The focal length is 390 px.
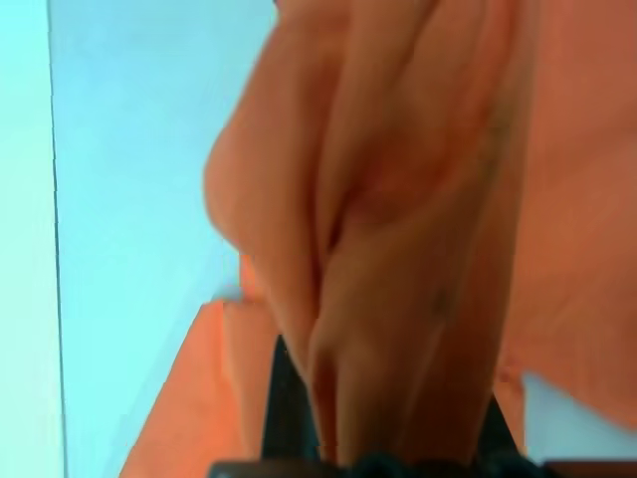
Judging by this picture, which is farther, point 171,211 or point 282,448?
point 171,211

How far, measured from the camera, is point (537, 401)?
4.99 inches

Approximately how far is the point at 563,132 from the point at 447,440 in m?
0.115

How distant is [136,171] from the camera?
23.2 centimetres

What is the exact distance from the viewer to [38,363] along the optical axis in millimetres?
225

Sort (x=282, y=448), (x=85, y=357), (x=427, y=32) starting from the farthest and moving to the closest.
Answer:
(x=85, y=357) > (x=427, y=32) > (x=282, y=448)

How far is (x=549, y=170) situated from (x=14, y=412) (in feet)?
0.973

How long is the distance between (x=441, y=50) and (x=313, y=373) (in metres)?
0.102

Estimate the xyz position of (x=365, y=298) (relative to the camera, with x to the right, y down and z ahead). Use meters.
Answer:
(0.011, 0.012, 0.081)

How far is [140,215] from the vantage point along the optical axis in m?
0.225

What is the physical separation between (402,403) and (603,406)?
0.091 metres

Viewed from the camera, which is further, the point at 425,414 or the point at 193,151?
the point at 193,151

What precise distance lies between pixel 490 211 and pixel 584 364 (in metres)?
0.062

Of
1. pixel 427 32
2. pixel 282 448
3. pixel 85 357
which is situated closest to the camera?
pixel 282 448

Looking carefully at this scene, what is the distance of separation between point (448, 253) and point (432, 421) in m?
0.038

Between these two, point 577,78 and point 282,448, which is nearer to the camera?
point 282,448

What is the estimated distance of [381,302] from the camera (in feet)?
0.265

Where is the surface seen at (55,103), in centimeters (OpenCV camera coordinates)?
(-17.9, -9.5, 26.6)

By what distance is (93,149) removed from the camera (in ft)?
0.811

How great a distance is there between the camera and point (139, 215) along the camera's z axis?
8.84 inches

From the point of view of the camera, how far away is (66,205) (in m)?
0.245

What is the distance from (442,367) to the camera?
80 mm

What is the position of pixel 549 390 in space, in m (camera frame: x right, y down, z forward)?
(0.078, 0.050, 0.126)
